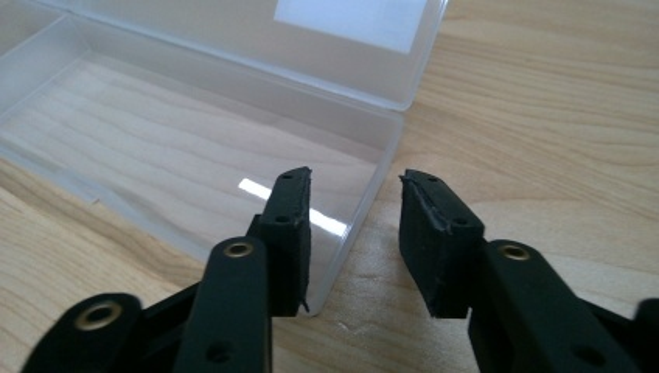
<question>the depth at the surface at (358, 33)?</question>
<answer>123 millimeters</answer>
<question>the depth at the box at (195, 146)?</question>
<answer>139 millimeters</answer>
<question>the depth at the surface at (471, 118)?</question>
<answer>141 millimeters</answer>
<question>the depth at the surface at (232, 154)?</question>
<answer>136 millimeters</answer>
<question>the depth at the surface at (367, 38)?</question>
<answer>123 millimeters</answer>
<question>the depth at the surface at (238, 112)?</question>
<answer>148 millimeters</answer>
